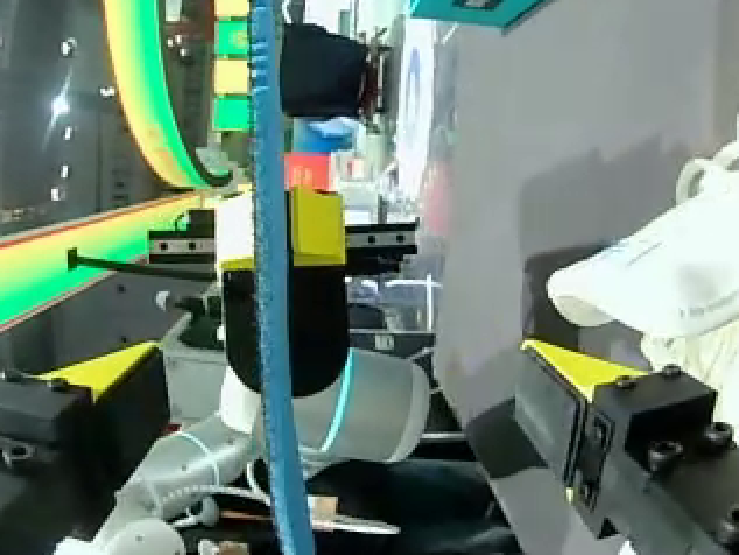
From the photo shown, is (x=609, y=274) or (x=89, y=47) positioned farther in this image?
(x=89, y=47)

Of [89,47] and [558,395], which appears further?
[89,47]

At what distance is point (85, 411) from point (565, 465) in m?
0.092

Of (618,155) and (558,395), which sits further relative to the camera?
(618,155)

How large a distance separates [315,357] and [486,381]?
0.485m

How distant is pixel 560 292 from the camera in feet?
0.447

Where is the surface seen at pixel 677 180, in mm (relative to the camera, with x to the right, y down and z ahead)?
(213, -55, 290)

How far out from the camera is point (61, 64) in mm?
5624

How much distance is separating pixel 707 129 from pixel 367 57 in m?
6.953

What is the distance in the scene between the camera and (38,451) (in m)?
0.062

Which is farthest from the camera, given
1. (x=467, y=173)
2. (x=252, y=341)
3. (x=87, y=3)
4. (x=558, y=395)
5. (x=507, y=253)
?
(x=87, y=3)

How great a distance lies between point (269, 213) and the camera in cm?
12.5

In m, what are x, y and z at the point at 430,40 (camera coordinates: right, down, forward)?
(0.603, -2.222, 4.296)

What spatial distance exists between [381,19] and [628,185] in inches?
286.78

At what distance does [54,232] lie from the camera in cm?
615.8

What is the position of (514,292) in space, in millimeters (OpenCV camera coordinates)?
(180, 23, 605)

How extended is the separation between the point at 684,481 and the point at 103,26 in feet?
27.736

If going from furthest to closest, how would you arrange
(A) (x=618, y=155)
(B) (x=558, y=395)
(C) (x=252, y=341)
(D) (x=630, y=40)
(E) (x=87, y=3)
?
1. (E) (x=87, y=3)
2. (A) (x=618, y=155)
3. (D) (x=630, y=40)
4. (C) (x=252, y=341)
5. (B) (x=558, y=395)

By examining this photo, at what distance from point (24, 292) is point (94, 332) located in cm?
146.4

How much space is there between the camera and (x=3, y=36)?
4.387 meters

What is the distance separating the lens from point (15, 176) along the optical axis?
17.256 feet

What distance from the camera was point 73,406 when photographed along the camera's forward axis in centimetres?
7.1

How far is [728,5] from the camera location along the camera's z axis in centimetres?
20.8
